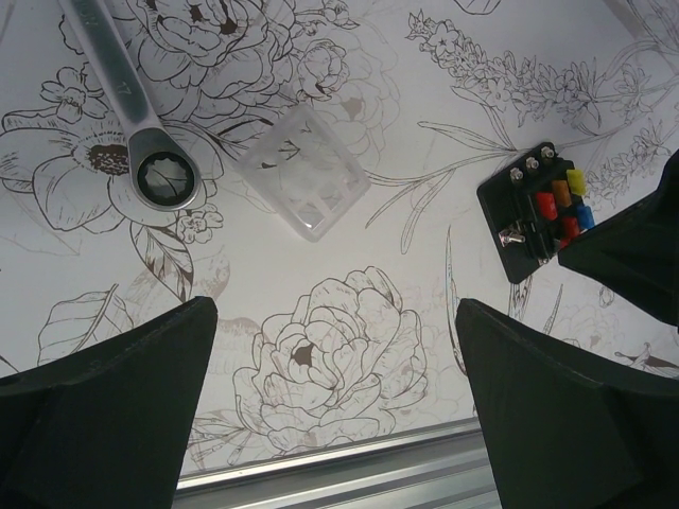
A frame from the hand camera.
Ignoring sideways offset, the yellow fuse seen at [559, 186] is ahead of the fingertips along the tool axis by thirteen centimetres.
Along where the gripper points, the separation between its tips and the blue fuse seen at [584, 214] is thirteen centimetres.
